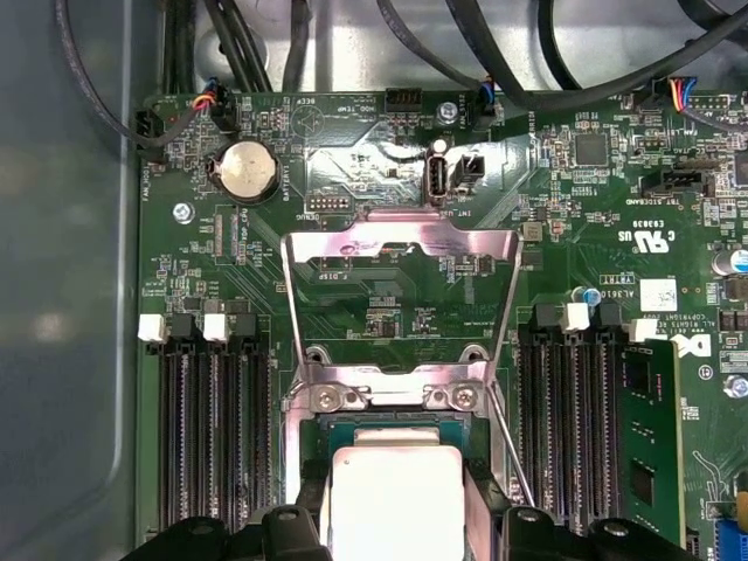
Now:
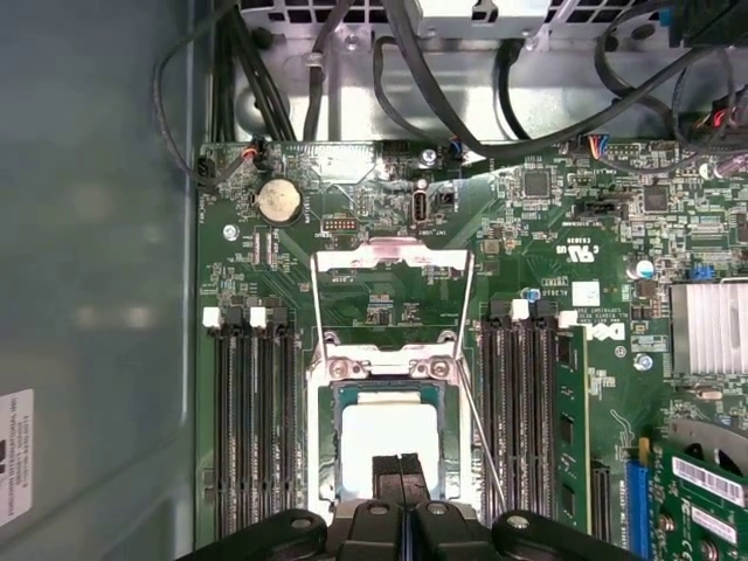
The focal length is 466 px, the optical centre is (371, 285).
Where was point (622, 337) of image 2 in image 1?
[707, 353]
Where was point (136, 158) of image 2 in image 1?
[19, 93]
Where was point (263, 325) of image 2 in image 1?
[222, 338]
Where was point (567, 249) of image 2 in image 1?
[633, 235]
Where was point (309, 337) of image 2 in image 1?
[288, 354]
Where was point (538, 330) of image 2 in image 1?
[598, 344]
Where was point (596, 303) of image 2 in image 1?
[672, 307]
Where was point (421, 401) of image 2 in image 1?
[439, 441]
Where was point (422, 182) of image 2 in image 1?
[440, 145]
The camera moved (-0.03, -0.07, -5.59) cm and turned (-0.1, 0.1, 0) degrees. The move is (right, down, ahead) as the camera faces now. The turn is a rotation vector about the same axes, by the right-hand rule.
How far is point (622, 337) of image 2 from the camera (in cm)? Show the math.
In image 1: (707, 353)
Lens distortion: small
Without the rotation = (707, 353) rotated by (0.1, -0.1, 0) degrees = (706, 352)
Disparity in x = 706 - 622 = 84 px
Pixels from centre = 706 - 371 = 335 px
Depth = (focal length × move right - pixels from centre × move ahead) / disparity = (466 × (-0.03) - 335 × (-5.59)) / 84 = (-13.98 - (-1872.65)) / 84 = 1858.67 / 84 = 22.1 cm
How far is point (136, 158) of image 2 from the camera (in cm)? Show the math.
In image 1: (19, 93)
Lens distortion: small
Without the rotation = (19, 93) rotated by (0.1, -0.1, 0) degrees = (17, 92)
Disparity in x = 17 - 136 = -119 px
Pixels from centre = 17 - 371 = -354 px
Depth = (focal length × move right - pixels from centre × move ahead) / disparity = (466 × (-0.03) - (-354) × (-5.59)) / (-119) = (-13.98 - 1978.86) / (-119) = -1992.84 / (-119) = 16.7 cm
